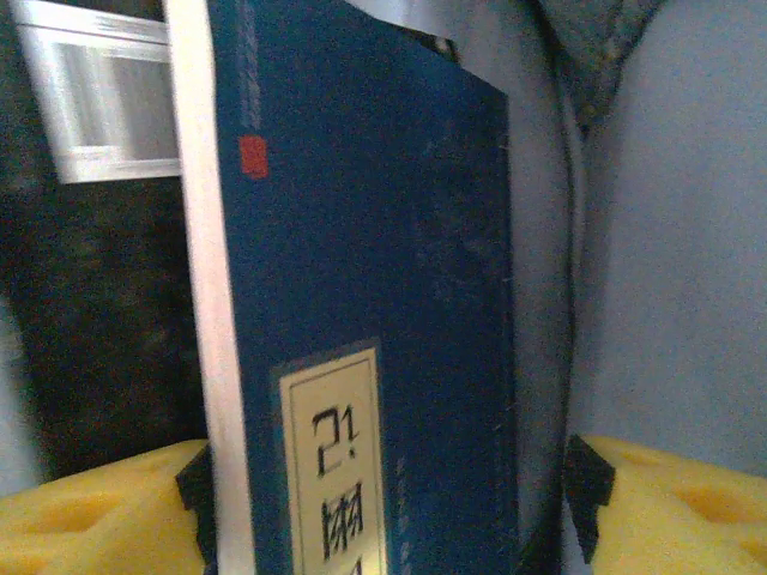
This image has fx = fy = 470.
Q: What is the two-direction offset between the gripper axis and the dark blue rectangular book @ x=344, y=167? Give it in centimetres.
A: Left: 1.1 centimetres, up: 5.3 centimetres
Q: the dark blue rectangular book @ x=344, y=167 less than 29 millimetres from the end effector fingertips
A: No
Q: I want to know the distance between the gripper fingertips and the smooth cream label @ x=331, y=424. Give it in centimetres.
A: 1.5 centimetres
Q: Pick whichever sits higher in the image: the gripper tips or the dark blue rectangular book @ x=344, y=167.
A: The dark blue rectangular book @ x=344, y=167
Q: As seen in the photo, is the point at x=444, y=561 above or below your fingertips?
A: Below
